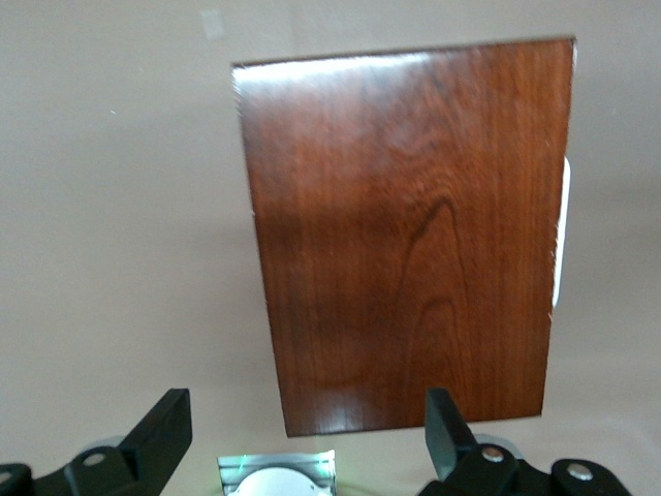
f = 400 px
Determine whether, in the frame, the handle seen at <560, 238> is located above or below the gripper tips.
above
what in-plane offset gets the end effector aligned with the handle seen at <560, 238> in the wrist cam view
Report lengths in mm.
right by 205 / up by 59
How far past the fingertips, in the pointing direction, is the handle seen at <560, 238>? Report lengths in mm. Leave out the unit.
184
